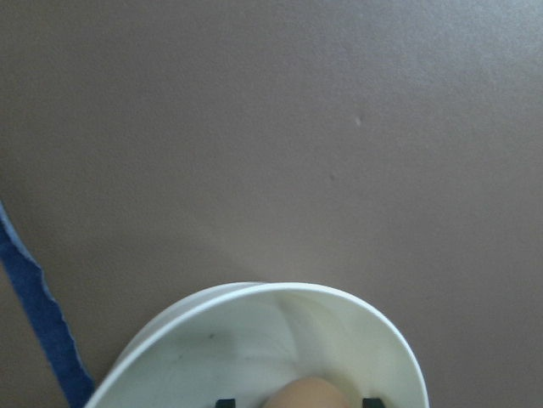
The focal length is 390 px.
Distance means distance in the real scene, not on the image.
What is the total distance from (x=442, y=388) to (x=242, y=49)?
0.192 meters

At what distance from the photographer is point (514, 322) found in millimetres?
222

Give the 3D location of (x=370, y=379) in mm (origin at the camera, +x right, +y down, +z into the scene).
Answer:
(40, 70, 160)

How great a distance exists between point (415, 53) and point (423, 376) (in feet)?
0.519

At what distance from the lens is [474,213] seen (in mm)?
205

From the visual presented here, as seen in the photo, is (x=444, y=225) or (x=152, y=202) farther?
(x=444, y=225)

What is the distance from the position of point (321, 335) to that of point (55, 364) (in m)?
0.101

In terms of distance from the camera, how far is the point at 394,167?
0.184 m

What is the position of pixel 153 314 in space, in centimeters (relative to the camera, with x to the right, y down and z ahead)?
(-4.4, 4.0, 14.7)

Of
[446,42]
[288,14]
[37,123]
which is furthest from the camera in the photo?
[446,42]

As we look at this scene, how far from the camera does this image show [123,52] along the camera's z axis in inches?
5.40

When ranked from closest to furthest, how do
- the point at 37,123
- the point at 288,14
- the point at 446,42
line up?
the point at 37,123
the point at 288,14
the point at 446,42

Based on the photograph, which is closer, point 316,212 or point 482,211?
point 316,212

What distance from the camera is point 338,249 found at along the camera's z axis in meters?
0.175

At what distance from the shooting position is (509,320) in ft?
0.721

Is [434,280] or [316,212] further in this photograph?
[434,280]

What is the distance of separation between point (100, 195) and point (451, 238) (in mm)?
164

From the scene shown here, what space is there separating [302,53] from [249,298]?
10.2 centimetres

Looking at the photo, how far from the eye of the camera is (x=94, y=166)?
0.136 meters

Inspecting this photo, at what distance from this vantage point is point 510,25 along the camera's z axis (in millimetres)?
206

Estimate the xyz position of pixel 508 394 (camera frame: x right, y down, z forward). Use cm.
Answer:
(13.5, 10.7, 22.4)

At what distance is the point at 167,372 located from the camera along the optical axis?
0.490 feet

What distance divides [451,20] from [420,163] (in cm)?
7.1
